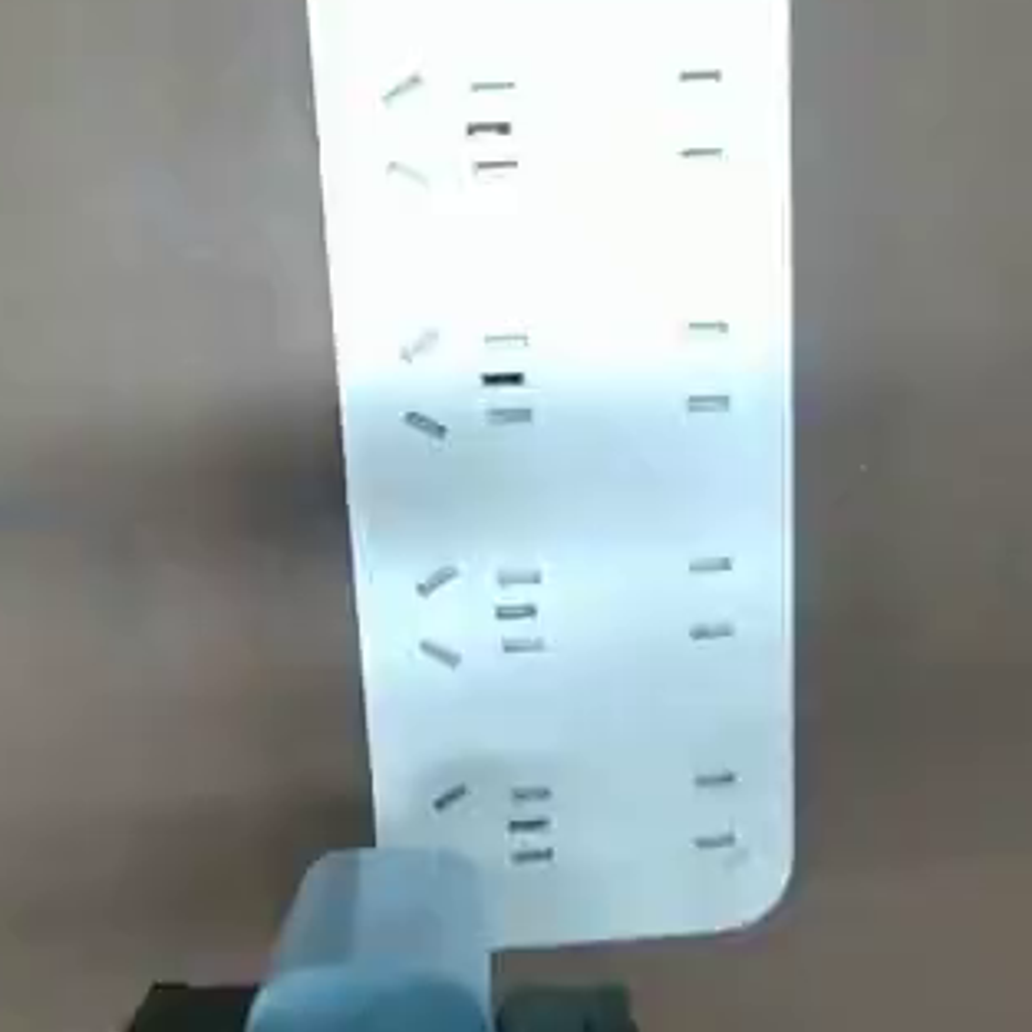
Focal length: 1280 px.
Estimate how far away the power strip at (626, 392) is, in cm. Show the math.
Actual size ≈ 7.9 cm
Edges: (341, 396), (789, 390)
Size in pixels = √((789 − 341)² + (396 − 390)²) = 448 px
Depth = focal length × actual size / size in pixels = 1280 × 7.9 / 448 = 22.6 cm
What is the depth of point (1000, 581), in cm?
25.6
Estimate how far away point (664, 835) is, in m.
0.245
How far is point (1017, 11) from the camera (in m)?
0.229
